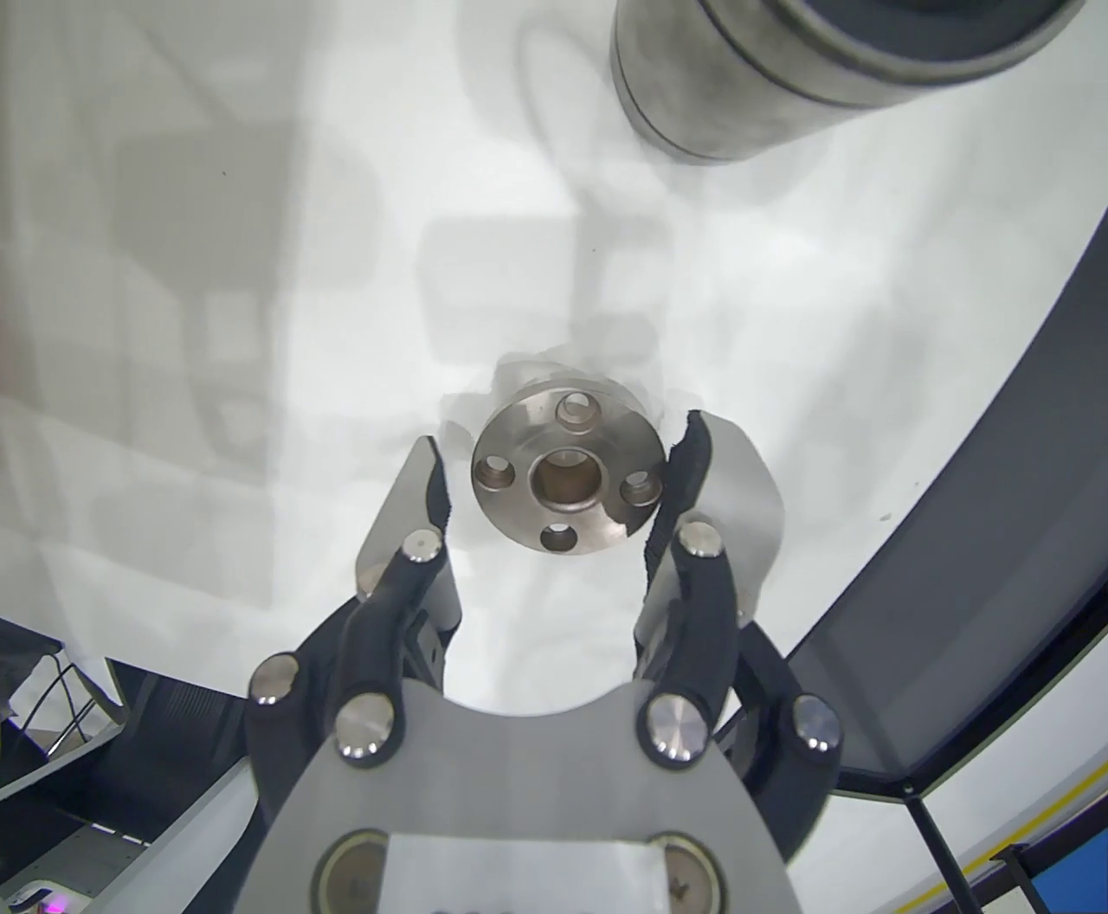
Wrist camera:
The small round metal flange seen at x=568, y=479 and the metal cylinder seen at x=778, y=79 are 93 millimetres apart.
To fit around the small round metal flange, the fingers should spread 52 millimetres.
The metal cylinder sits 47 millimetres from the camera.
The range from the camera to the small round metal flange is 119 millimetres.
